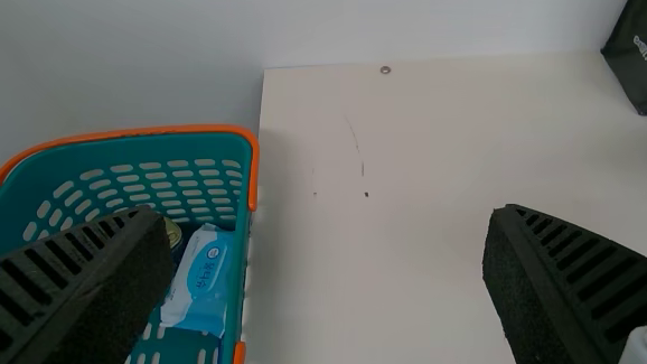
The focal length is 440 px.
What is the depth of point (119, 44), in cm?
56.1
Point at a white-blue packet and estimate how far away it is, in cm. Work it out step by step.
Location: (195, 302)
Edges: (190, 330), (210, 225)
Apparent span = √((210 − 190)² + (330 − 225)²) = 107 px
True span ≈ 13.3 cm
Distance from the camera = focal length × true span / apparent span = 440 × 13.3 / 107 = 54.7 cm
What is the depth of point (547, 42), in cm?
60.5
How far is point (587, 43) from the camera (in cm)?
61.1
